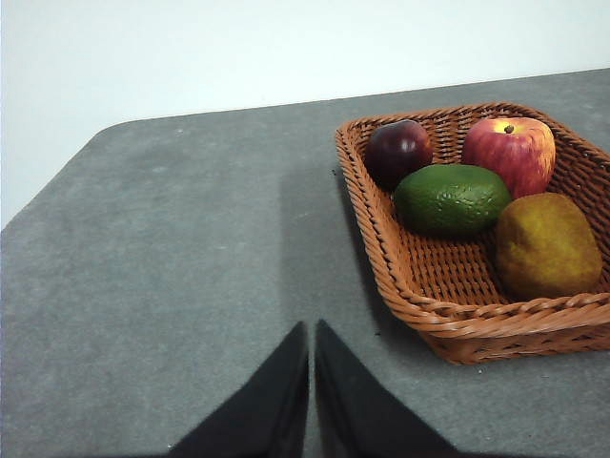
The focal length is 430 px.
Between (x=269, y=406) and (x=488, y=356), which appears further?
(x=488, y=356)

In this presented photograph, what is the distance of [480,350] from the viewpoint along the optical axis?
22.9cm

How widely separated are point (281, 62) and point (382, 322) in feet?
1.66

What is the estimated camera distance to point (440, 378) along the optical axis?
0.24 meters

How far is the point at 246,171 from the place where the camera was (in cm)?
50.2

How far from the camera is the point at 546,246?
247 mm

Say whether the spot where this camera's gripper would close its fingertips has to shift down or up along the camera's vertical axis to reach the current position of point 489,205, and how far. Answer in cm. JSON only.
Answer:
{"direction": "up", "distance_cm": 4.6}

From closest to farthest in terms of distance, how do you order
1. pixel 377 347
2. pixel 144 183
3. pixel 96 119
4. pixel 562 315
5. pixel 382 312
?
pixel 562 315, pixel 377 347, pixel 382 312, pixel 144 183, pixel 96 119

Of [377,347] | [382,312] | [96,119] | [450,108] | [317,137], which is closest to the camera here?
[377,347]

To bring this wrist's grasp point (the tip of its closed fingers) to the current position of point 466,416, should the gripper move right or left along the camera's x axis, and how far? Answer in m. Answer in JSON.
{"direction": "right", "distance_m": 0.079}

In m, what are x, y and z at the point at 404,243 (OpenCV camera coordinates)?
(0.071, 0.011, 0.333)

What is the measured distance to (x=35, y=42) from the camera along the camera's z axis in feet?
2.04

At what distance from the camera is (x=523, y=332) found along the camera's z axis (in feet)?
0.65

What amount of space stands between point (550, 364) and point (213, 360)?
0.652ft

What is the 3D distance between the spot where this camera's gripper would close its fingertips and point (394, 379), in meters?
0.14

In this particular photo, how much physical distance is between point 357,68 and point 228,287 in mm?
482

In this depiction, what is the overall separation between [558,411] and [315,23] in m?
0.59

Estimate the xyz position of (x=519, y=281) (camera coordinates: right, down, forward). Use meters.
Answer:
(0.122, 0.030, 0.255)

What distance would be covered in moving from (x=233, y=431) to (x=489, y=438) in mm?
187

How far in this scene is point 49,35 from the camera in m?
0.62

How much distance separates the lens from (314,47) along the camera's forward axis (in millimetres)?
659

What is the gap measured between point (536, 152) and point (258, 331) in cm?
24.3

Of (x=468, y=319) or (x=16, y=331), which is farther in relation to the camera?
(x=16, y=331)

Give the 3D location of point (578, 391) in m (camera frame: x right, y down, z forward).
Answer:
(0.142, 0.086, 0.232)

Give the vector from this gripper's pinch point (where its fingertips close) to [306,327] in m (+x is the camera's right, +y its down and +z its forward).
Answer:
(-0.005, 0.035, 0.162)

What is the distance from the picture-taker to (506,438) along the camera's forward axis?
0.21m

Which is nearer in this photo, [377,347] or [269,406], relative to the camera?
[269,406]
